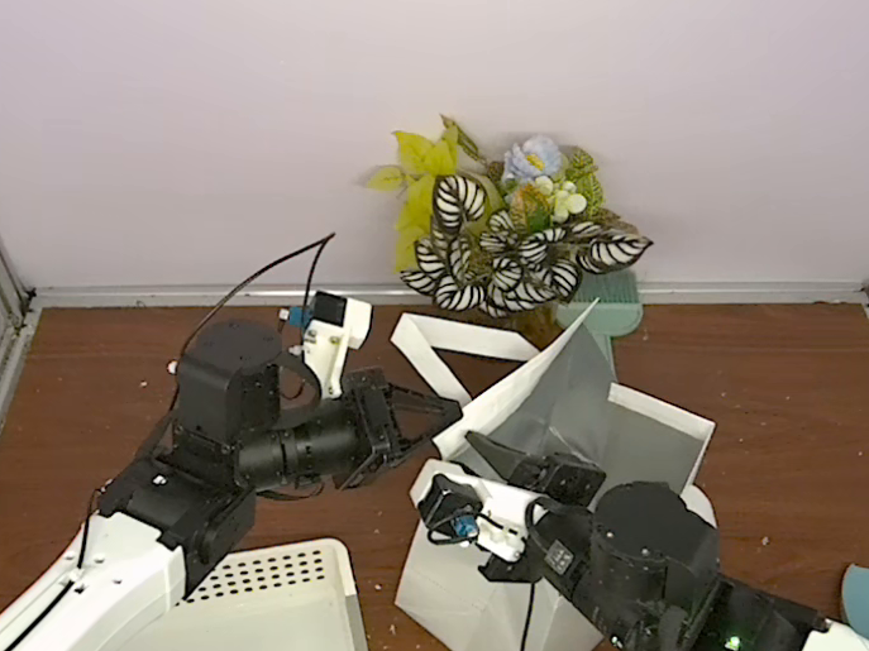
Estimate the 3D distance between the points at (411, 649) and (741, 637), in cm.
43.7
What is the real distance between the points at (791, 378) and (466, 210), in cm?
49.5
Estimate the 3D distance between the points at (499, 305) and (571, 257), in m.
0.090
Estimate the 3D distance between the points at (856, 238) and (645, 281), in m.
0.269
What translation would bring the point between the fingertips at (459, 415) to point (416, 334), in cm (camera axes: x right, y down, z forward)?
-3.3, -6.6, 3.6
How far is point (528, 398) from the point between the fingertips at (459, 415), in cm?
8.7
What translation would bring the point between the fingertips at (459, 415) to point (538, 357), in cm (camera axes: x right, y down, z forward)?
6.9, -4.7, 4.6
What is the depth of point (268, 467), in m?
0.644
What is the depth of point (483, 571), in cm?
65.1
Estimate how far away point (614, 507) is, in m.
0.543
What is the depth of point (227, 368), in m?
0.582
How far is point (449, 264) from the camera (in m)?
0.935
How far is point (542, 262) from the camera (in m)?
0.944
